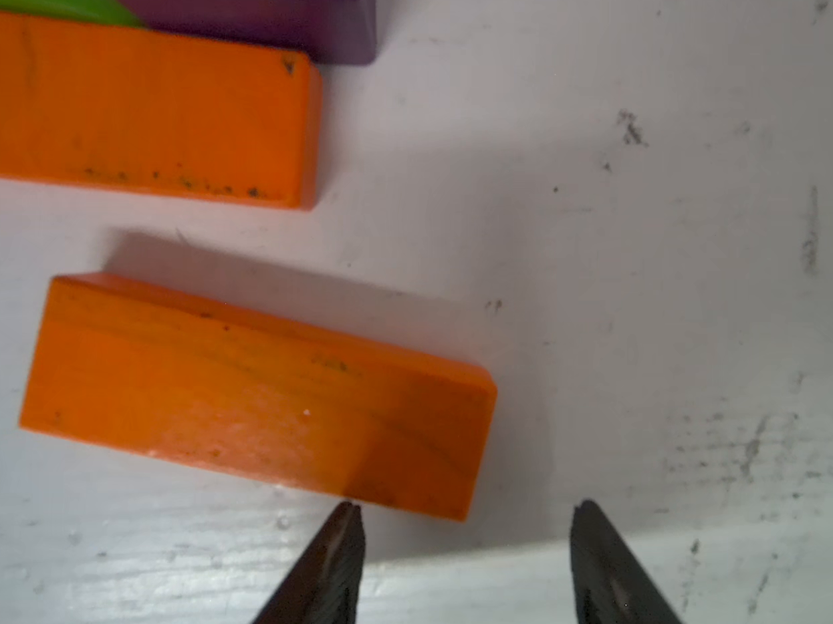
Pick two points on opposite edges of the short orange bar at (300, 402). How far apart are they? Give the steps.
Real span ≈ 8.7 cm
Opposite edges: (36, 345), (486, 443)
Span in the image = sqrt((486 - 36)^2 + (443 - 345)^2) = 461 px
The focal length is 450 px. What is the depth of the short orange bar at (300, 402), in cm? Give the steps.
Depth = focal length * real span / span in the image = 450 * 8.7 / 461 = 8.5 cm
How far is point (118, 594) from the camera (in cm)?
10.1
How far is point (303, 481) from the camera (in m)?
0.090
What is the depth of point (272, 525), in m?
0.104
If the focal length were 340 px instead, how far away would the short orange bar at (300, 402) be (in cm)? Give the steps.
Depth = focal length * real span / span in the image = 340 * 8.7 / 461 = 6.4 cm
